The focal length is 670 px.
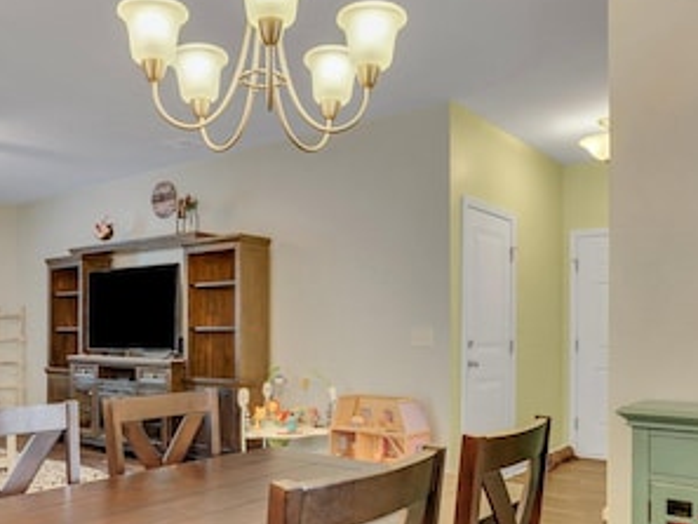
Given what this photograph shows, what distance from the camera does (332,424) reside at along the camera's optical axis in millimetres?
4489

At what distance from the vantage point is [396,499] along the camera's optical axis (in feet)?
3.18

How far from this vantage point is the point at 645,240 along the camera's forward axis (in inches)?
94.8

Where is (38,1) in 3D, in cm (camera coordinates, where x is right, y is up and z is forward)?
(-141, 116, 311)

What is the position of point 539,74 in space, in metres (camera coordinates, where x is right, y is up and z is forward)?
(1.07, 1.04, 4.13)

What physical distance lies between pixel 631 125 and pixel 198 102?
4.84 feet

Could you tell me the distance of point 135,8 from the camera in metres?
1.90

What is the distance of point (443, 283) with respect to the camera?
14.4ft

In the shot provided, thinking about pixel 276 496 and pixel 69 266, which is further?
pixel 69 266

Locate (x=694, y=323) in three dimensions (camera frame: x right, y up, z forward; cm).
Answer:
(113, -22, 229)

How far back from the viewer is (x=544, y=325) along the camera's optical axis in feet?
19.0

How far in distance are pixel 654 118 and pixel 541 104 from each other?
2267 mm

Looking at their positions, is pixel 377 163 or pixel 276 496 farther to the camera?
pixel 377 163

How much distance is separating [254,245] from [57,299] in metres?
2.95

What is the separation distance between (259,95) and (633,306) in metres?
2.87

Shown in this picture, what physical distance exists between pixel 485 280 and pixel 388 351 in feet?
2.79

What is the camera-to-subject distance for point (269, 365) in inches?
206

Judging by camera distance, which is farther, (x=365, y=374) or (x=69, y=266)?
(x=69, y=266)

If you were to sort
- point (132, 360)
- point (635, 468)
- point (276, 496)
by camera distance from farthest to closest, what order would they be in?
point (132, 360) → point (635, 468) → point (276, 496)

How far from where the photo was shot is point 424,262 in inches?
177

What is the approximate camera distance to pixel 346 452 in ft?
14.8

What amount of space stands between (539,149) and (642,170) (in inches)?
134

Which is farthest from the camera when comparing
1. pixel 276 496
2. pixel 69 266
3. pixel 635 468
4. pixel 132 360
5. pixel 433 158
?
pixel 69 266
